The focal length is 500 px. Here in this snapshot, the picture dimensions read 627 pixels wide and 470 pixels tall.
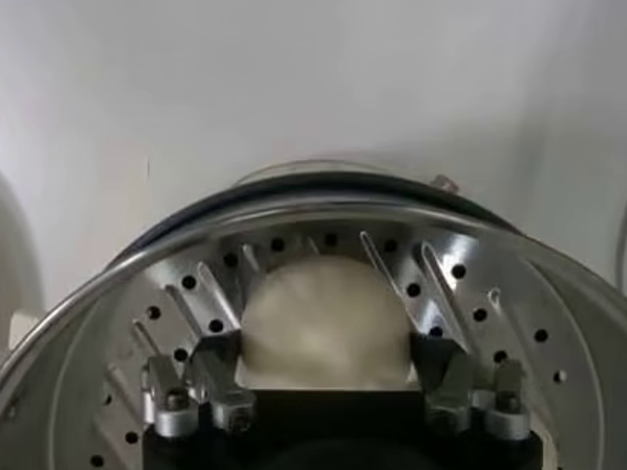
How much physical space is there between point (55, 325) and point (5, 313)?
0.862ft

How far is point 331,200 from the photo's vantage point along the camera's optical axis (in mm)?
170

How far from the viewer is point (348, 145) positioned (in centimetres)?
36.9

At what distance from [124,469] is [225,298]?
110 millimetres

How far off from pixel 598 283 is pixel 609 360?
0.097 metres

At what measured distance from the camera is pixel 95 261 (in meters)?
0.379

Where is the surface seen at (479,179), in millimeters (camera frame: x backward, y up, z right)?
(-379, 42, 125)

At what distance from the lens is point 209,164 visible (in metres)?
0.367

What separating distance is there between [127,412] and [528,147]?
32.4 centimetres

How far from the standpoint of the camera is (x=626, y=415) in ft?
0.786

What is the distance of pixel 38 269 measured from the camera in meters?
0.379

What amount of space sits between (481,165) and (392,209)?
237mm

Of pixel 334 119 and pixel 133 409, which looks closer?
pixel 133 409

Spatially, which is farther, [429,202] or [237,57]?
[237,57]

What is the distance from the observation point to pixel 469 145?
0.373m

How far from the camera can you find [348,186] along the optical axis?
175 mm

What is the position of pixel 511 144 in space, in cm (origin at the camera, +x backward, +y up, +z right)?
(-37.4, 6.8, 14.8)

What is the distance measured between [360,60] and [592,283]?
0.244 meters

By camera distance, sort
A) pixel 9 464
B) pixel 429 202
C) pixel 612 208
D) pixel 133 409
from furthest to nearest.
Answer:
pixel 612 208, pixel 133 409, pixel 9 464, pixel 429 202

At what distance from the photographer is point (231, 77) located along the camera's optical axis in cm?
35.3

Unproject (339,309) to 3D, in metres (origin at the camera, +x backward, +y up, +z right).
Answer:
(-0.233, -0.034, 0.012)

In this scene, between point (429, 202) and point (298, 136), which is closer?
point (429, 202)

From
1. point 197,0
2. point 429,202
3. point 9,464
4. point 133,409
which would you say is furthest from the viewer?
point 197,0
